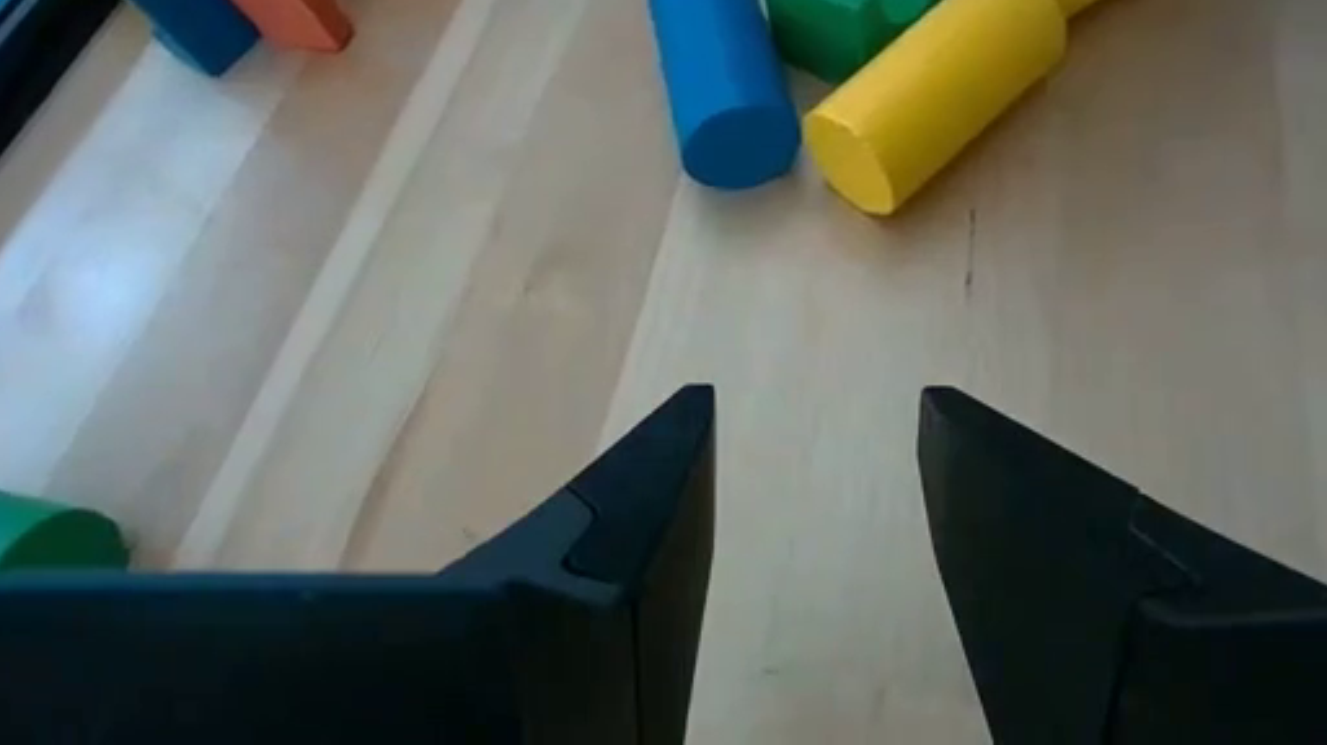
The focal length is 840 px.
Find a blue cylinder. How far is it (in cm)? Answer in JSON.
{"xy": [722, 68], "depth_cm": 19.6}
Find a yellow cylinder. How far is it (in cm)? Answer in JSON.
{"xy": [906, 112], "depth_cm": 18.3}
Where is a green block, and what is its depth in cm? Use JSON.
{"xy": [844, 9], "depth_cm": 20.3}
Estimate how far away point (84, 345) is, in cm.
22.9
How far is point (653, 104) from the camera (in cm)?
23.2
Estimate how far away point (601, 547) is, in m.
0.06
